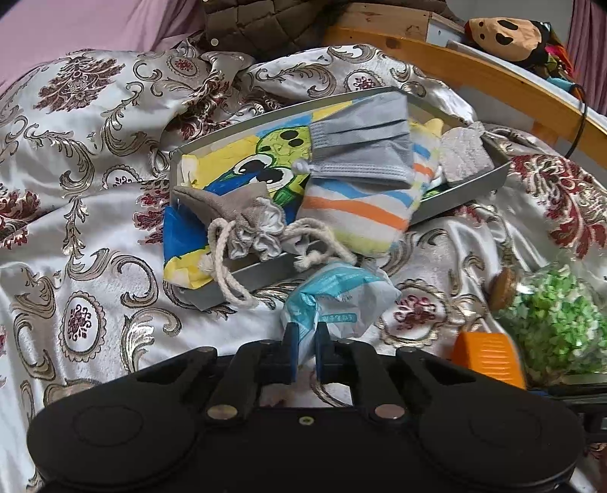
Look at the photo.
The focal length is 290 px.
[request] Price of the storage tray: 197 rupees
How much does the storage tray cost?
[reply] 197 rupees
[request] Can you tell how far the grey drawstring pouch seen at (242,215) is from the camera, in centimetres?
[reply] approximately 19.6 cm
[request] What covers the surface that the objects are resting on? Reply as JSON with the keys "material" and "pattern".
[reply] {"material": "shiny fabric", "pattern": "floral and scrolls"}
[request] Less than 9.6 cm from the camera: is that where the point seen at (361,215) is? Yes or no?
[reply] no
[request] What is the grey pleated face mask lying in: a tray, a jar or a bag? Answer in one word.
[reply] Tray
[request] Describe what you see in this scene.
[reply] A shallow grey tray full of colourful cloth items, a face mask and a pouch with a thick cord sits on shiny patterned fabric. Around it are a small blue and white packet, an orange object and a clear container of green pieces. A black gripper reaches in from the bottom, and a curved wooden frame and a doll-like figure are in the background.
